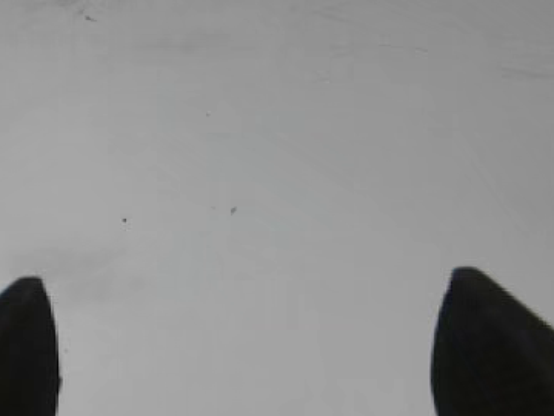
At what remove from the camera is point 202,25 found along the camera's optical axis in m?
0.421

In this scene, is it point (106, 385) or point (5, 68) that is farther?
point (5, 68)

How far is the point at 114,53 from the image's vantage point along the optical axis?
15.92 inches

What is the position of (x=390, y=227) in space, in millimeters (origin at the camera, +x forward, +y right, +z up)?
(367, 55, -9)

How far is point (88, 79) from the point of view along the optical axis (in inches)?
15.48

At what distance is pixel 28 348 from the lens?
10.5 centimetres

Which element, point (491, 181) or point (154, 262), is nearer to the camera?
point (154, 262)

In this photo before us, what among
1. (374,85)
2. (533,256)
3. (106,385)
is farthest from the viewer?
(374,85)

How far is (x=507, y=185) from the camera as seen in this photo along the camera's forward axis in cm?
38.7

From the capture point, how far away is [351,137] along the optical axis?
1.288 feet

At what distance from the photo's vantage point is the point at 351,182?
37.8cm

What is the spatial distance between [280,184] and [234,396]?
108 mm

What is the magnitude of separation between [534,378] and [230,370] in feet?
0.801

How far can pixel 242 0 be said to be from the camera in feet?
1.425

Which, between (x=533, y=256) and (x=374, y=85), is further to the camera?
(x=374, y=85)

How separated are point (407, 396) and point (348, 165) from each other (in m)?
0.118

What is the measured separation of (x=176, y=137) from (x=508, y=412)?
30.2 centimetres

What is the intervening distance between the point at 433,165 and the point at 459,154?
0.017 meters

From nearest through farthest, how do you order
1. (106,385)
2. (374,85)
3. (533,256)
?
(106,385)
(533,256)
(374,85)

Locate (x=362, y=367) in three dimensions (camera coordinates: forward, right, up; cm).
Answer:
(33.0, 3.7, -6.8)

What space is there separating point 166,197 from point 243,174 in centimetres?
4.0

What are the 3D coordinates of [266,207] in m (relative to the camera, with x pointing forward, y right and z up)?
(0.365, -0.005, 0.000)

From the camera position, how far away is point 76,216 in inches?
13.85
